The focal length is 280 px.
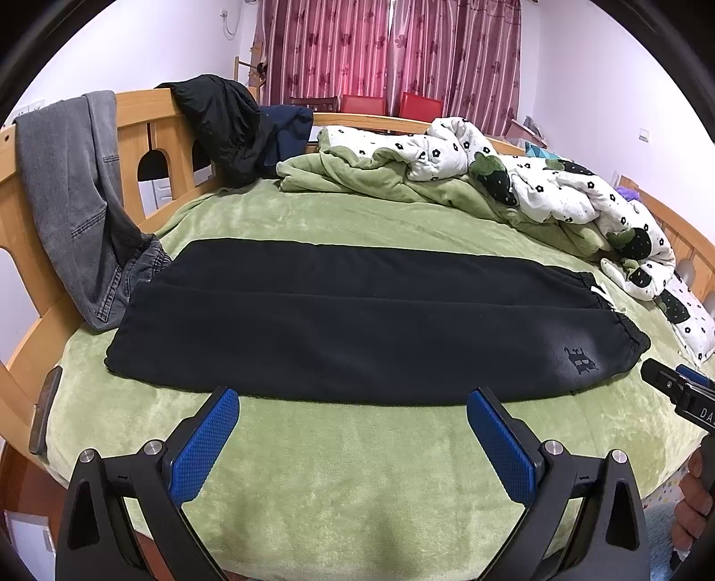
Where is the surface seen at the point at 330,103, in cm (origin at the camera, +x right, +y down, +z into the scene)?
(-18.8, -171.7, 180.9)

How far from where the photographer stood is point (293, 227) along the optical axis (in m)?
0.60

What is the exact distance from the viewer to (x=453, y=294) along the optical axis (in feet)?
1.43

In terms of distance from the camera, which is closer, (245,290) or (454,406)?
(454,406)

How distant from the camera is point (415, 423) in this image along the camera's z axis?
260 mm

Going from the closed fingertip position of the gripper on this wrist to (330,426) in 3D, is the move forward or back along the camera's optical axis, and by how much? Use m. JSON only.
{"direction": "forward", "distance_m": 0.121}

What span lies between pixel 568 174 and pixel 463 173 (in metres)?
0.37

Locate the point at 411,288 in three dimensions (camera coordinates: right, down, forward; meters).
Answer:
(0.095, -0.036, 0.440)

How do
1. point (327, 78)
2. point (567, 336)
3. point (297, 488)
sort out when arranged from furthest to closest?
point (327, 78)
point (567, 336)
point (297, 488)

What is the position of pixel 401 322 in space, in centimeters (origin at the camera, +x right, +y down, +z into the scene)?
(6.1, 1.5, 34.4)

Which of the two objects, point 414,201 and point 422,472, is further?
point 414,201

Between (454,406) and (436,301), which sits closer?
(454,406)

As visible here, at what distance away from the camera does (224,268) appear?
426 millimetres

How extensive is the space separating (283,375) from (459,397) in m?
0.19

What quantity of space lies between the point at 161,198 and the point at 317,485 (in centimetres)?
79.9

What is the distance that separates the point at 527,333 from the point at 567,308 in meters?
0.15

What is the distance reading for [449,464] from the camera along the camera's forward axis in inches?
8.88

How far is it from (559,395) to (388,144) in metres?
0.77

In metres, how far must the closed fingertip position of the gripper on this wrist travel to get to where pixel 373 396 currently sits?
0.16

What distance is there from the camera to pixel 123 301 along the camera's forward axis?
1.162ft

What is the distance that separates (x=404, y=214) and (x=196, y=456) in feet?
2.38

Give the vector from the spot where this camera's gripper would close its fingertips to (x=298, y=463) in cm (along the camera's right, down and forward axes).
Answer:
(-4.9, 10.4, 8.9)

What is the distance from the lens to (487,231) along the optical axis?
683 millimetres

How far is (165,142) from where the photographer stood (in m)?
0.49

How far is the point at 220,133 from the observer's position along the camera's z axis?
23.85 inches

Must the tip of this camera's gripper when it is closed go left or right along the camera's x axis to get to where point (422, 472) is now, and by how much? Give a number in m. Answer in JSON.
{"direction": "right", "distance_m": 0.065}

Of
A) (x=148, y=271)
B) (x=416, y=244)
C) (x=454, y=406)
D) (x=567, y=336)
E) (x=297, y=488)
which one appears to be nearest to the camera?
(x=297, y=488)
